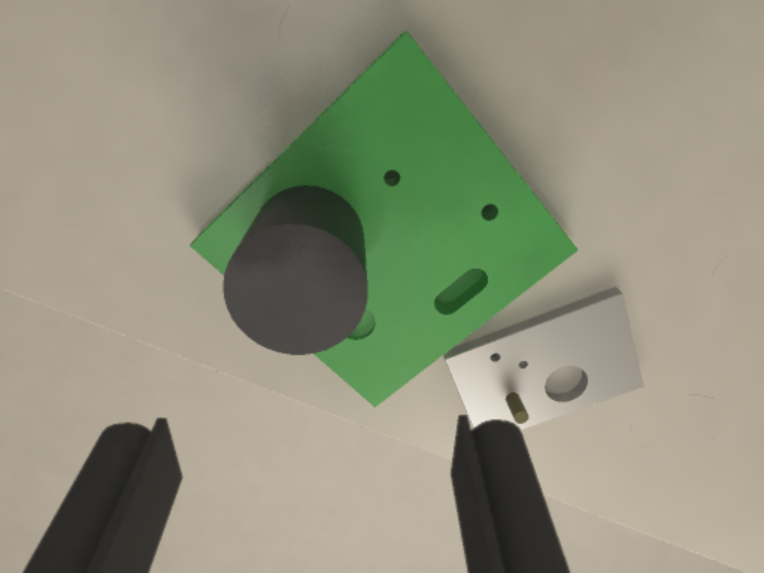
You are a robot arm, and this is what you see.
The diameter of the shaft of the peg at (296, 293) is 5.3 cm.
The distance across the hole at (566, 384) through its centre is 2.5 cm.
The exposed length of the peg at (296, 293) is 6.1 cm.
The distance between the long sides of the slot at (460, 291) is 1.4 cm.
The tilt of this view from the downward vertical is 24 degrees.
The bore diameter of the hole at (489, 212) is 0.8 cm.
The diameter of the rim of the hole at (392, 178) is 0.8 cm.
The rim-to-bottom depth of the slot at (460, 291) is 1.2 cm.
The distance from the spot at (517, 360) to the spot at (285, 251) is 16.1 cm.
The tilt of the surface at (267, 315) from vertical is 90 degrees.
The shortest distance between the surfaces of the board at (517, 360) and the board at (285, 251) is 0.7 cm.
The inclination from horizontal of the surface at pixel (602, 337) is 0 degrees.
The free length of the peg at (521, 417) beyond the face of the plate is 1.7 cm.
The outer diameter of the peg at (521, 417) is 0.8 cm.
